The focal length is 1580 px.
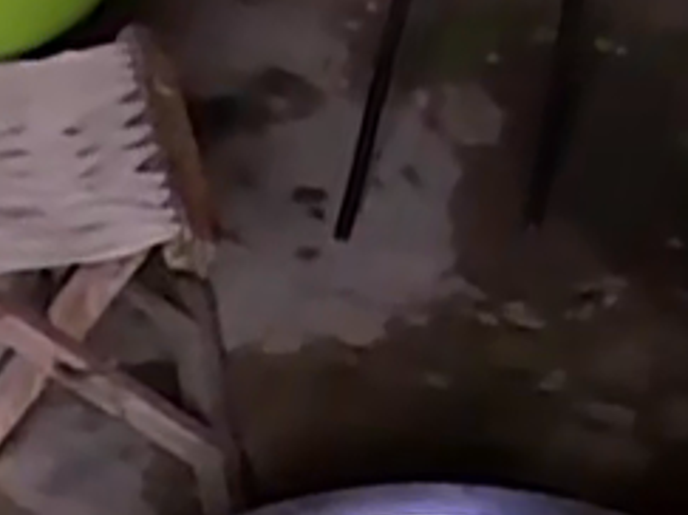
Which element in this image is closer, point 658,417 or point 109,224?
point 109,224

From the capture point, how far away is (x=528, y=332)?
1259 millimetres

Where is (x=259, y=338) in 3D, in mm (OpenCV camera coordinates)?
(-69, 65, 1277)

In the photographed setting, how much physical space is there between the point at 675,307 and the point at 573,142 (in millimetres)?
245

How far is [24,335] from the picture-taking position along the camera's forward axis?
1043 mm

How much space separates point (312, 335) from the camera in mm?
1277

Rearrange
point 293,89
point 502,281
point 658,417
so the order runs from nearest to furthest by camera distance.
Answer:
point 658,417, point 502,281, point 293,89

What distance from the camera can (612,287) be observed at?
1.267 metres

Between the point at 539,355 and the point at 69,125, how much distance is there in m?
0.413

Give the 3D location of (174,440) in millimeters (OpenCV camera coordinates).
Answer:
(-123, 132, 1137)

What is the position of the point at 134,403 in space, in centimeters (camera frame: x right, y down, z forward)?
(-14.7, 10.3, 110.2)

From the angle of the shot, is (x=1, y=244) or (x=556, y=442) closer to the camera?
(x=1, y=244)

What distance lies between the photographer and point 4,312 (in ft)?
3.387

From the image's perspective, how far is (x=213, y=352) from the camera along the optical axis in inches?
49.83

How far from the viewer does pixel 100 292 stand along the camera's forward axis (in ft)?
3.456

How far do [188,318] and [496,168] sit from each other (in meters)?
0.337

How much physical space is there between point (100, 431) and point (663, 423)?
0.421 meters

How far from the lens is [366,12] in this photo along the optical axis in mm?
1609

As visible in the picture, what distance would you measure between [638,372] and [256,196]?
39.1cm

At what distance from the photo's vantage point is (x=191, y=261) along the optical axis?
3.138 ft

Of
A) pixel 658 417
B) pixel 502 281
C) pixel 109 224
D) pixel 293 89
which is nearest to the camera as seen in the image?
pixel 109 224

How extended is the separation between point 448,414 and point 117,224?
351 millimetres

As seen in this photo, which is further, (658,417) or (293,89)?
(293,89)
